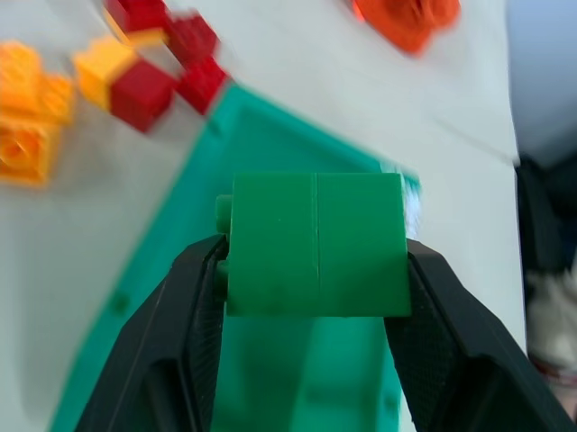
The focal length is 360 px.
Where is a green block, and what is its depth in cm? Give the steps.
Position in the image: (361, 220)
Edges: (361, 174), (365, 316)
Span in pixels = √((365 - 361)² + (316 - 174)²) = 142 px
True span ≈ 3.3 cm
Depth = focal length · true span / span in pixels = 360 · 3.3 / 142 = 8.4 cm
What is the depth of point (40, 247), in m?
0.170
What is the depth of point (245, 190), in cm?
8.6
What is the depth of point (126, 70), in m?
0.194
